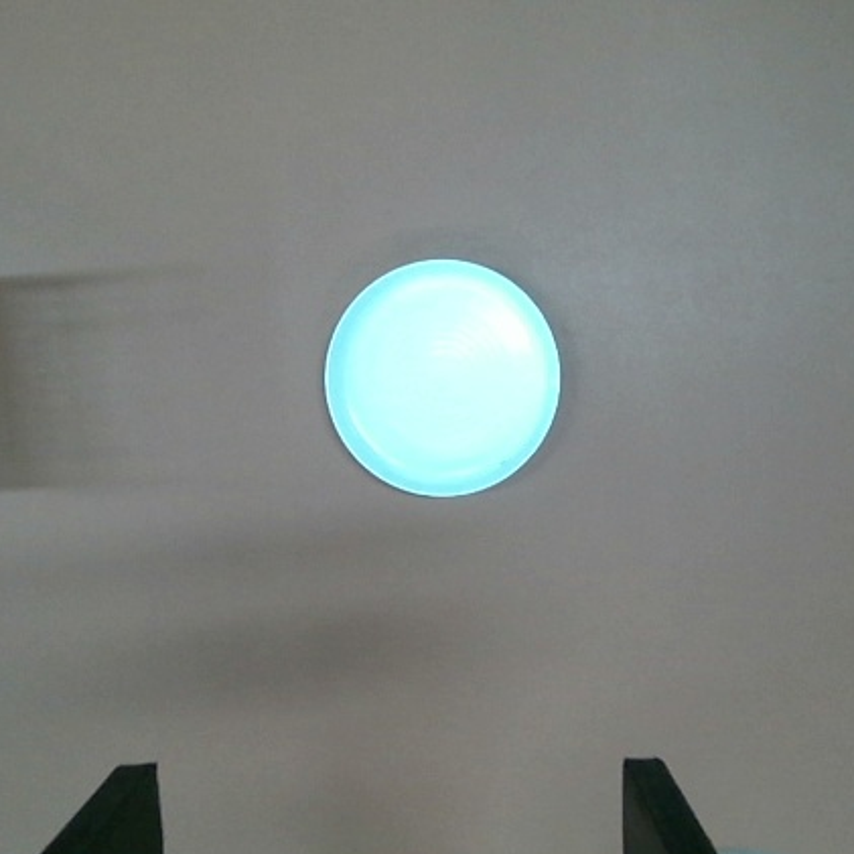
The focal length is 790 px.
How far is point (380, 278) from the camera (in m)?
0.608
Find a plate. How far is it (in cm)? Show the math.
Pixel: (443, 380)
Endpoints: (325, 378), (560, 378)
Span in pixels = 560 - 325 = 235 px
Physical span ≈ 18.5 cm
Distance = focal length · physical span / span in pixels = 790 · 18.5 / 235 = 62.2 cm
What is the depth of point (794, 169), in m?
0.600
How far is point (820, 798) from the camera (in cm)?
66.8
